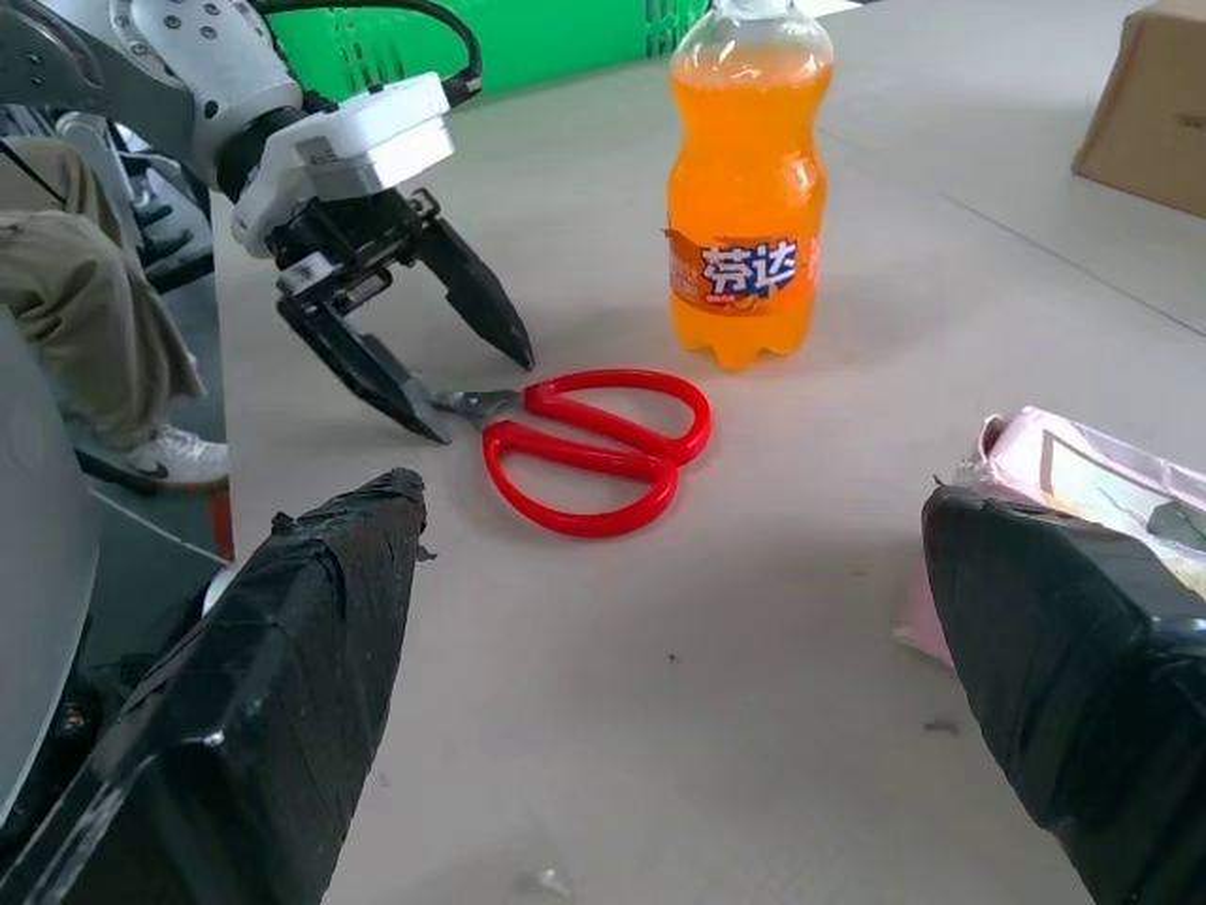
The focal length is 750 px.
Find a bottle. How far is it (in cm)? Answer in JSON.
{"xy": [750, 70], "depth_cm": 25.2}
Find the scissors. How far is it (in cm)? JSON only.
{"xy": [654, 457], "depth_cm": 27.7}
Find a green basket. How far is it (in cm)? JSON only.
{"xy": [342, 51], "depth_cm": 56.7}
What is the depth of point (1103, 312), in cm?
32.1
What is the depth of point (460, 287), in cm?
32.5
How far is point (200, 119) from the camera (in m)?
0.282
